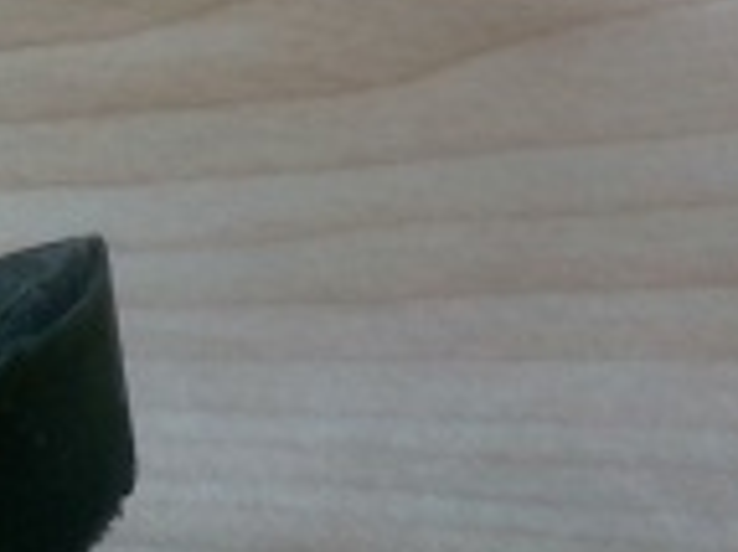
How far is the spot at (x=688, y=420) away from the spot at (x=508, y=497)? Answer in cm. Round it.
~2 centimeters

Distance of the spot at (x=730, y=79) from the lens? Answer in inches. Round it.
~5 inches

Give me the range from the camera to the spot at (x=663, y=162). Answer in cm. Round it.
~14 centimeters

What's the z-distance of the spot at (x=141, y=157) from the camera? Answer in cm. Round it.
~15 centimeters

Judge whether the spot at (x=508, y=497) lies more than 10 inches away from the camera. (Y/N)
N

